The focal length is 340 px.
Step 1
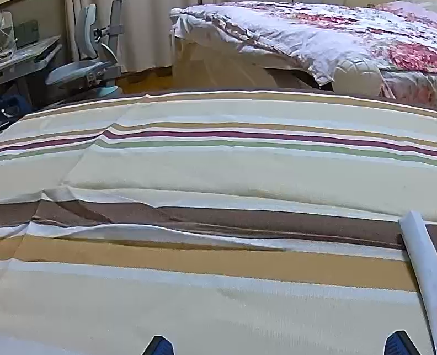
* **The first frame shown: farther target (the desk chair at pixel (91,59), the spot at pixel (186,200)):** the desk chair at pixel (91,59)
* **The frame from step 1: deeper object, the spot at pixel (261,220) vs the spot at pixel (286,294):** the spot at pixel (261,220)
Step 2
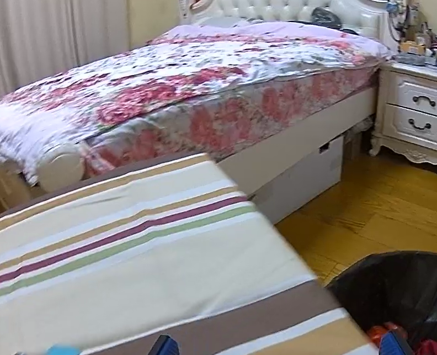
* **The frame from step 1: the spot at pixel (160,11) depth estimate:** 2.530 meters
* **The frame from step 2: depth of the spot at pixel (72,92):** 1.029 meters
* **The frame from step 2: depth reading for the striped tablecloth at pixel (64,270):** 0.262 meters
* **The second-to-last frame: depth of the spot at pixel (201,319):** 0.155 meters
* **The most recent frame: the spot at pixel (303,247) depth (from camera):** 1.177 meters
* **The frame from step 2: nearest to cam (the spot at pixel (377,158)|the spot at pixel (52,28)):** the spot at pixel (377,158)
